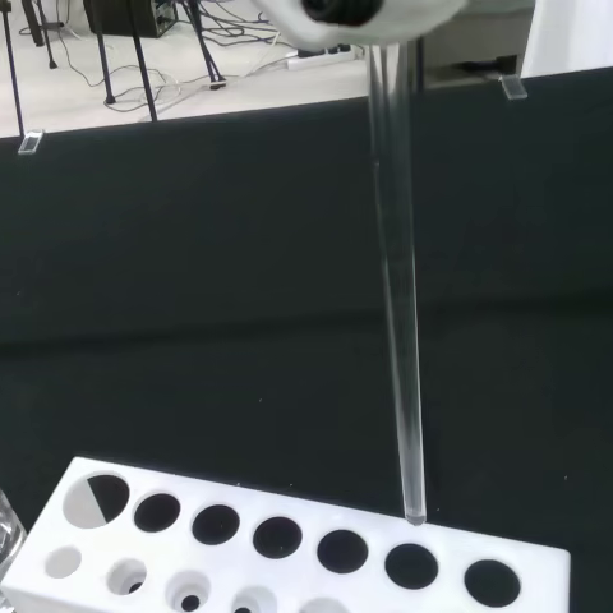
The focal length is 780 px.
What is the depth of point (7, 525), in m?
0.404
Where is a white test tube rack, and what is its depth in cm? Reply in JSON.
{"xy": [270, 549], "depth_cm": 34.6}
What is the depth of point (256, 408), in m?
0.513
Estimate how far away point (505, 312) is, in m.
0.555
